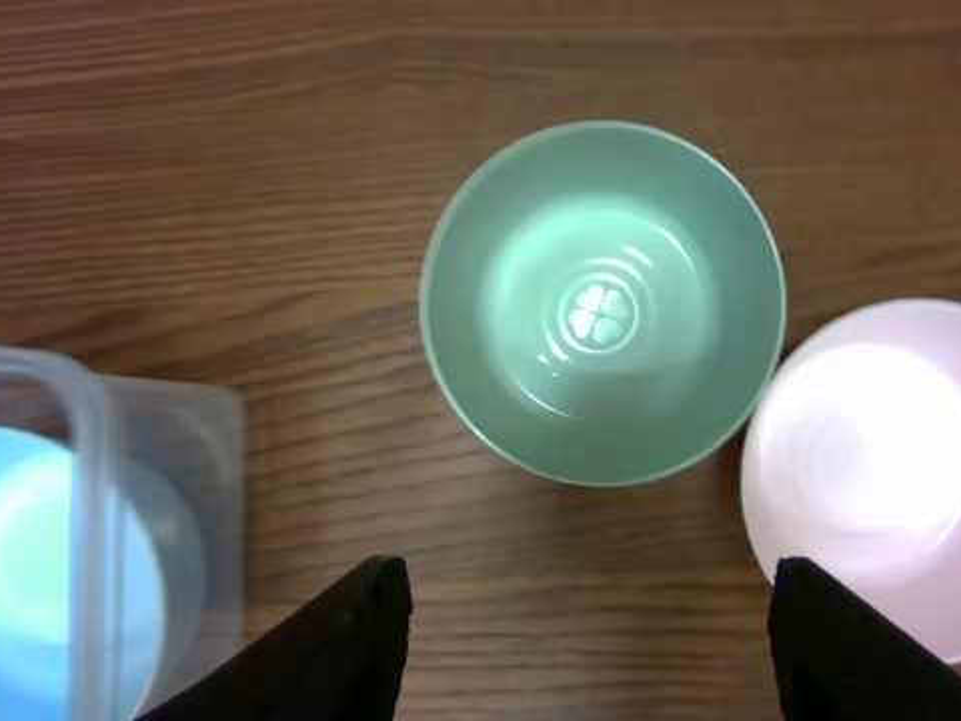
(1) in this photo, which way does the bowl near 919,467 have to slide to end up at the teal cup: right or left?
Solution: Left.
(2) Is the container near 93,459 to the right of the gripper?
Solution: No.
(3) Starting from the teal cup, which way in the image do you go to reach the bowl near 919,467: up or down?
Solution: Down.
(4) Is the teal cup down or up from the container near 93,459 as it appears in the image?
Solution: Up.
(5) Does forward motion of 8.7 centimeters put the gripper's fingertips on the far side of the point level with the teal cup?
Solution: No.
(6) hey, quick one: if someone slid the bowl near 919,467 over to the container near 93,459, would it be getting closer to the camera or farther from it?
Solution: Closer.
